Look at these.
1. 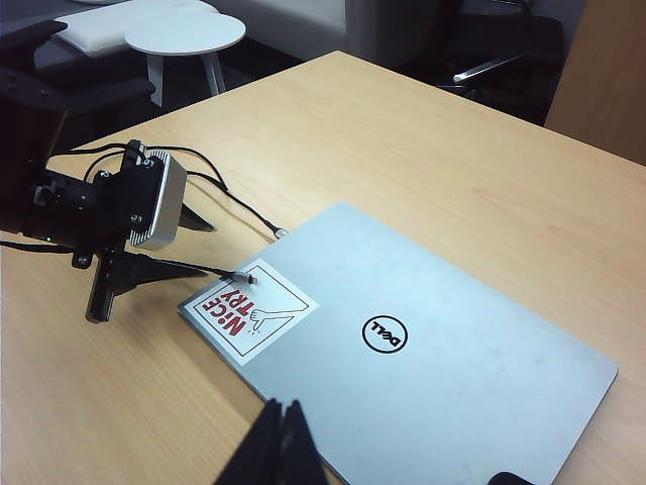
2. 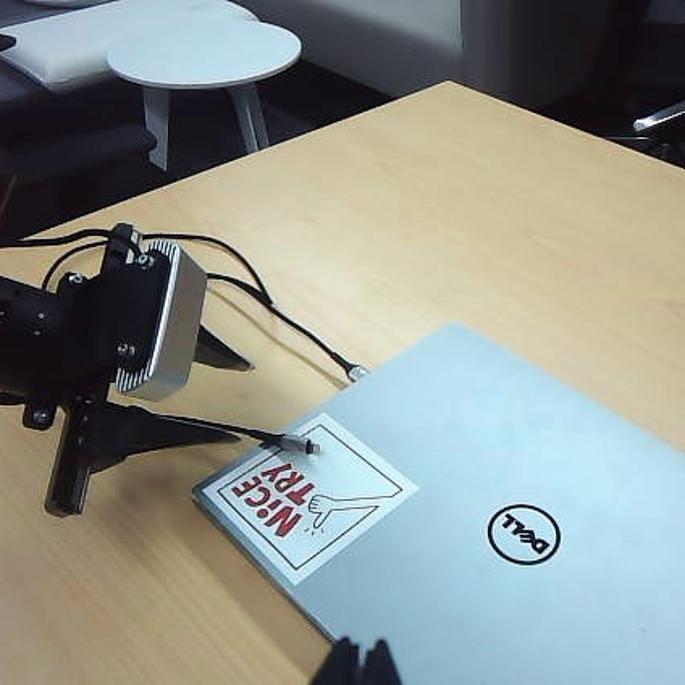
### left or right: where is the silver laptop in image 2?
Right.

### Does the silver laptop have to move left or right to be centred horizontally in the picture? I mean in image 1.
Left.

